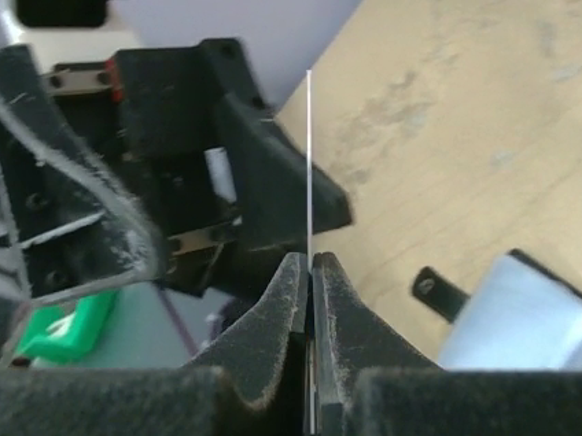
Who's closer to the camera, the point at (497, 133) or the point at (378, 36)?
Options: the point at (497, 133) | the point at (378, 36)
the point at (497, 133)
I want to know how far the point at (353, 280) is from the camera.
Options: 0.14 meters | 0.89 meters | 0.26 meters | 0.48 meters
0.48 meters
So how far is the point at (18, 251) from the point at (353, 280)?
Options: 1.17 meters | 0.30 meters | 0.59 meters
0.30 meters
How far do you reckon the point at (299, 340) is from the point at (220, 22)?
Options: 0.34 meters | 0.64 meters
0.64 meters
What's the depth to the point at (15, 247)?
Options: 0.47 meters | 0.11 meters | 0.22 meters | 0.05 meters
0.22 meters
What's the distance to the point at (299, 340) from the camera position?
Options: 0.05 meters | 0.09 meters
0.09 meters
